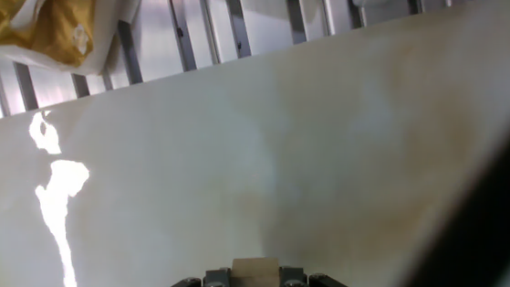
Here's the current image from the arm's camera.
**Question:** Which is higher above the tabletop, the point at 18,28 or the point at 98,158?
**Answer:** The point at 18,28

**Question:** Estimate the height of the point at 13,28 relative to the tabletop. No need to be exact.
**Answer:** About 0.05 metres

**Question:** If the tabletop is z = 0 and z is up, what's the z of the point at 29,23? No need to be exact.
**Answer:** About 0.04 metres

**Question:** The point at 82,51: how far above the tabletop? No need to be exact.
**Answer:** About 0.03 metres

